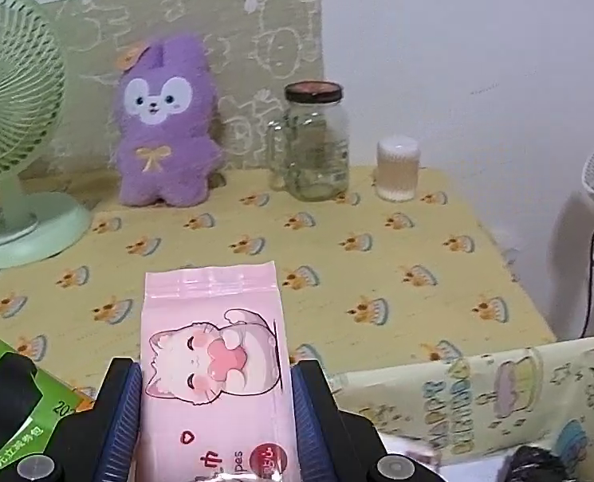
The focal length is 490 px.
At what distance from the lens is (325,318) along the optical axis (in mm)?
425

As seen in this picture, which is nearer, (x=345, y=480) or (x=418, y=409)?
(x=345, y=480)

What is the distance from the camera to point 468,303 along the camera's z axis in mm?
440

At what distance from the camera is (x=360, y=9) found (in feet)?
2.029

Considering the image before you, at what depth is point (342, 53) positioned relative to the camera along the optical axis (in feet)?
2.124

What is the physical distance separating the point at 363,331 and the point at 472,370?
17.2 centimetres

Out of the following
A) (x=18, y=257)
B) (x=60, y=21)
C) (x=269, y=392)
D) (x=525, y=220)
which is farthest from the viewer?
(x=525, y=220)

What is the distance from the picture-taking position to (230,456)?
0.343 ft

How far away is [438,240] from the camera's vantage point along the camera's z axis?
53.8cm

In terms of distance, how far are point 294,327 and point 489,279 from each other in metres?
0.209

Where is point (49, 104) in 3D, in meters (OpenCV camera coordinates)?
(-0.245, -0.140, 0.436)

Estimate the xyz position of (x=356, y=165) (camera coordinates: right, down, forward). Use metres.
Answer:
(0.089, -0.112, 0.727)

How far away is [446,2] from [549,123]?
26.1cm

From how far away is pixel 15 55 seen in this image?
383 millimetres

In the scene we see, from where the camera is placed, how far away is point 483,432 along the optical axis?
259mm

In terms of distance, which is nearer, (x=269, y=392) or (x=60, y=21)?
(x=269, y=392)

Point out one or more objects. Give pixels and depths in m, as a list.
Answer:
- pink wipes pack (215, 407): 0.112 m

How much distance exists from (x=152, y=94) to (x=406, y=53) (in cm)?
35.4
